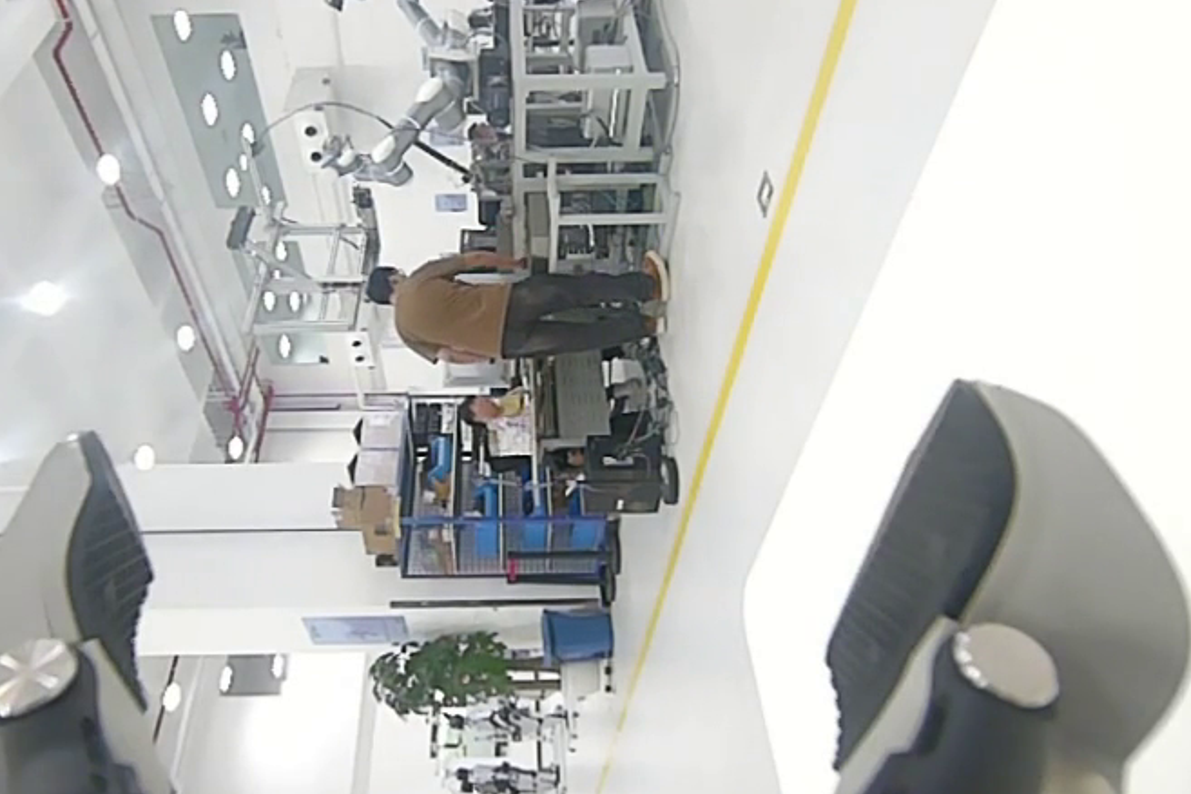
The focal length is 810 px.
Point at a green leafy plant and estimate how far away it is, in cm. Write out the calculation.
Pixel: (448, 671)
Endpoints: (375, 688), (509, 659)
Span in the image = √((509 − 375)² + (688 − 659)²) = 137 px
Real span ≈ 106.6 cm
Depth = focal length × real span ÷ span in the image = 810 × 106.6 ÷ 137 = 630.3 cm
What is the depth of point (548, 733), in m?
6.436
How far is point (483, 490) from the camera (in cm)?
559.2
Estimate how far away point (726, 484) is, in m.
3.260
